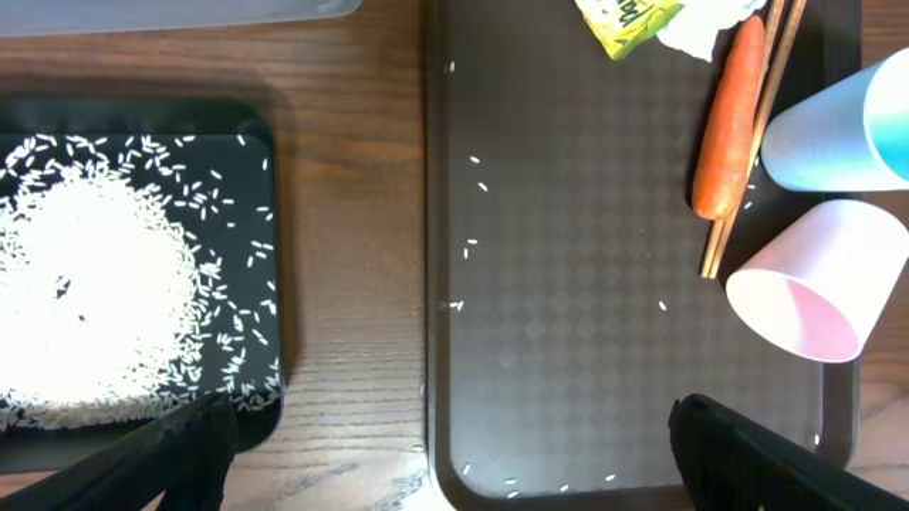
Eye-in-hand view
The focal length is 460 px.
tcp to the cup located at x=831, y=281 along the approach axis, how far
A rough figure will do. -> 15 cm
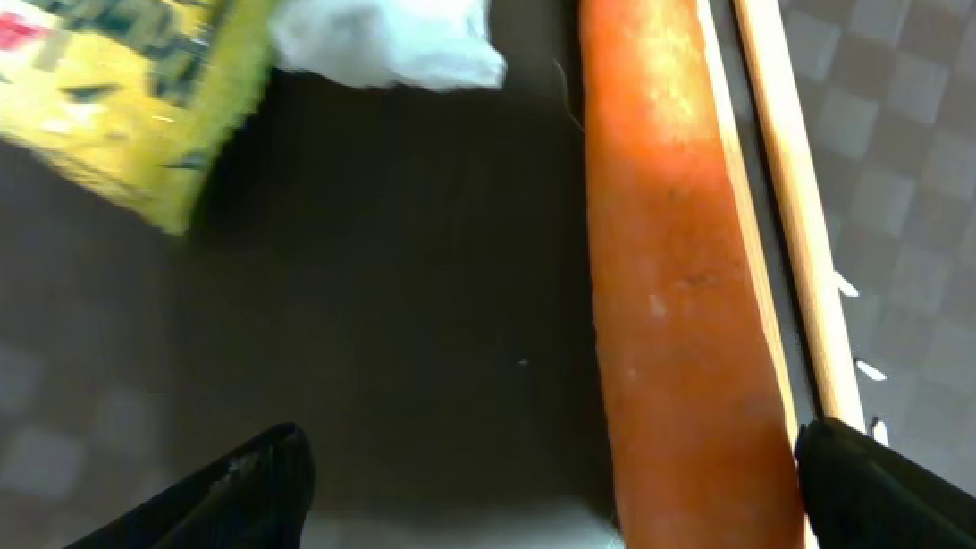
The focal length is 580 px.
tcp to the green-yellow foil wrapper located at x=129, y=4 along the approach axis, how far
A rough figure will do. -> 4 cm
